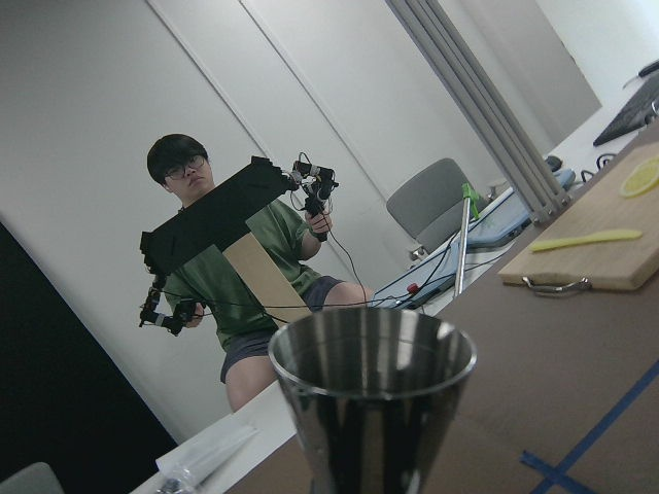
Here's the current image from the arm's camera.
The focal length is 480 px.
(1) Quick check: how far is the spot at <174, 242> from the spot at <173, 383>?
Options: 2.85 m | 1.45 m | 5.62 m | 0.73 m
Solution: 1.45 m
(2) Distance, the spot at <51, 232> to the spot at <239, 16>?
Options: 1.52 m | 1.01 m | 2.30 m
Solution: 1.52 m
(3) What is the distance between the camera and the spot at <638, 262>?
Options: 1.96 m | 0.78 m | 0.49 m | 1.24 m
Solution: 0.49 m
(4) distance from camera to the spot at <173, 383>?
Options: 5.25 m | 0.54 m | 2.46 m | 1.15 m
Solution: 2.46 m
(5) How far are the spot at <638, 262> and the spot at <301, 272> from each other?
Options: 0.80 m | 1.38 m
Solution: 1.38 m
